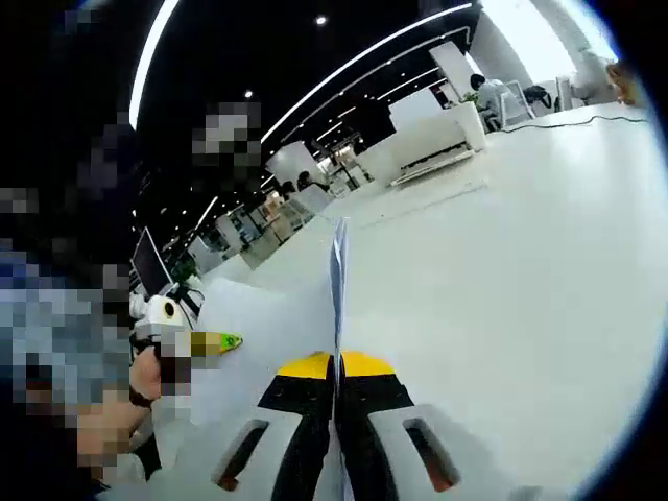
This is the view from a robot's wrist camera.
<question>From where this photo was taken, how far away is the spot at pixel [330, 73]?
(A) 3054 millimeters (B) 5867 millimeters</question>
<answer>A</answer>
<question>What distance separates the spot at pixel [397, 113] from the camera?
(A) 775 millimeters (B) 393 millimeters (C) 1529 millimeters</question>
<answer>A</answer>
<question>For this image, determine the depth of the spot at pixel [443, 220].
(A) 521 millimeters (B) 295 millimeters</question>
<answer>B</answer>
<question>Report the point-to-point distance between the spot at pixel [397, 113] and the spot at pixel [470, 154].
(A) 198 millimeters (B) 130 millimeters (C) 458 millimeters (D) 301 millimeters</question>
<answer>C</answer>
